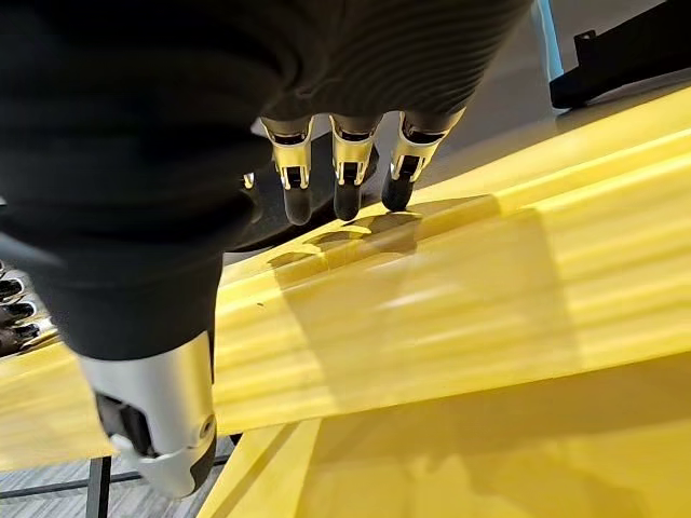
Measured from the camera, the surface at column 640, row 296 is 8.7 cm away.
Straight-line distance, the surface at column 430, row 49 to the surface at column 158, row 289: 6.8 cm.
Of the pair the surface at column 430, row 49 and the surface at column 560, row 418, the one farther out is the surface at column 560, row 418.
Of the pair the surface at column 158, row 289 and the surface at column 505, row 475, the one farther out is the surface at column 505, row 475.
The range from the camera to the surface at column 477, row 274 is 9.5 cm.
